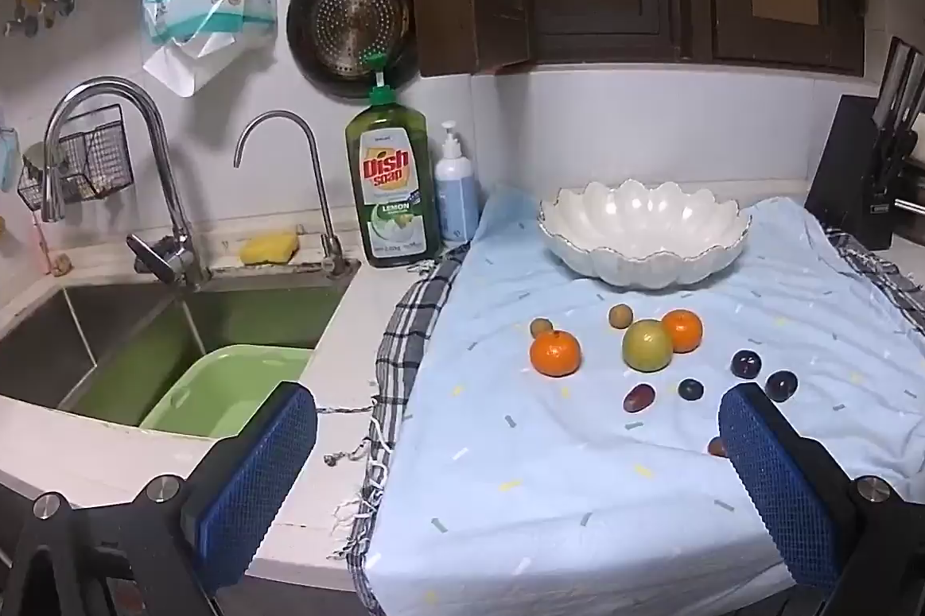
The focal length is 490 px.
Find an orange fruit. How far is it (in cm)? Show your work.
Position in the image: (556, 353)
Opposite edges: (529, 353), (581, 353)
Span in the image = 581 - 529 = 52 px
Physical span ~ 4.7 cm
Depth = focal length * physical span / span in the image = 490 * 4.7 / 52 = 44.3 cm
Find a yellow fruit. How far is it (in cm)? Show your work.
Position in the image: (644, 346)
Opposite edges: (647, 319), (647, 371)
Span in the image = 371 - 319 = 52 px
Physical span ~ 4.8 cm
Depth = focal length * physical span / span in the image = 490 * 4.8 / 52 = 45.2 cm
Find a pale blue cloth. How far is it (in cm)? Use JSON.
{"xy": [543, 518], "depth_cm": 29.0}
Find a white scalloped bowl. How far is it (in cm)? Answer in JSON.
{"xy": [631, 234], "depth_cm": 71.2}
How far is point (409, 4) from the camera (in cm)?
61.0
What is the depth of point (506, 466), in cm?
33.7
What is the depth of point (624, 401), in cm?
39.0
